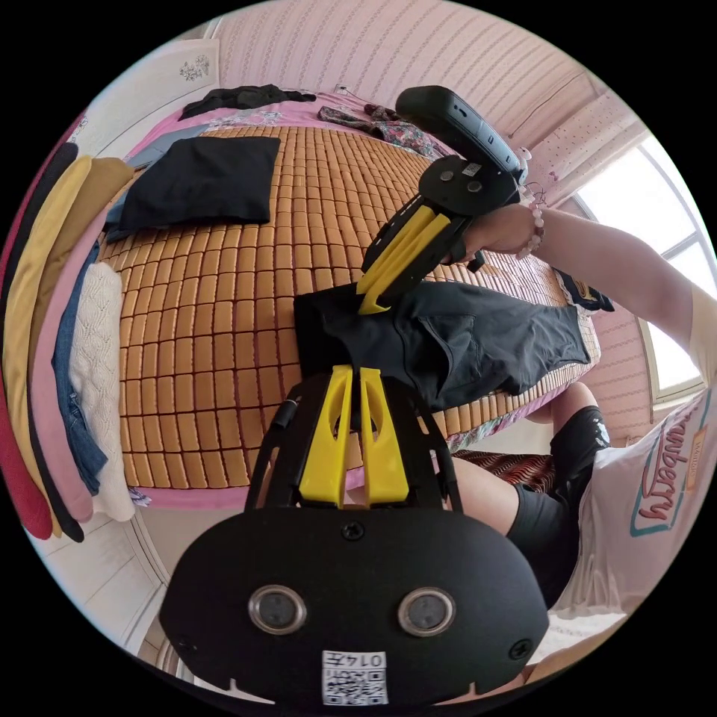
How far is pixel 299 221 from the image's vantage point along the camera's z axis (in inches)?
9.63

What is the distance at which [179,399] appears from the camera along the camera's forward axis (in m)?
0.158

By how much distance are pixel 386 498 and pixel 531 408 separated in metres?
0.452

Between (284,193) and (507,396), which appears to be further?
(507,396)

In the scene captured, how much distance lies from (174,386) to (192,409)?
1.22 inches

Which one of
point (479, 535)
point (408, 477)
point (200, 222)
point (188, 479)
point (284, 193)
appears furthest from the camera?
point (284, 193)

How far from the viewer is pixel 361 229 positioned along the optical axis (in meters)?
0.272

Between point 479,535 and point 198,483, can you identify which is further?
point 198,483

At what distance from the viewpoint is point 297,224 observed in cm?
24.2

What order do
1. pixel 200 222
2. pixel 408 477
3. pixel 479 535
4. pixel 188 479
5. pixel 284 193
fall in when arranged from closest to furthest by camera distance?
pixel 479 535
pixel 408 477
pixel 188 479
pixel 200 222
pixel 284 193

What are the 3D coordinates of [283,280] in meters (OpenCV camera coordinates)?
(-0.090, -0.097, 0.219)

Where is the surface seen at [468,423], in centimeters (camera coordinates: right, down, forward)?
(14.4, 7.8, 25.6)

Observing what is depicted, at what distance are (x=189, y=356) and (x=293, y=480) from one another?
192mm

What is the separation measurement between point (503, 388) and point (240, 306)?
381 mm

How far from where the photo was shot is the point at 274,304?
0.689 ft

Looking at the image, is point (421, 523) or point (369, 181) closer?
point (421, 523)

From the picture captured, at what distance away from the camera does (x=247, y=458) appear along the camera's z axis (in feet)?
0.561

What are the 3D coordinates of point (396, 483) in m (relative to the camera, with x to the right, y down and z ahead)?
(0.012, 0.039, 0.064)

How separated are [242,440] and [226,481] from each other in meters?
0.046

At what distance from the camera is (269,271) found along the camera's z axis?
0.706ft

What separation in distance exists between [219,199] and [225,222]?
0.035 meters

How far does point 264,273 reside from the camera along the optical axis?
0.699ft

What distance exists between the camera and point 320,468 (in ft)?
0.222
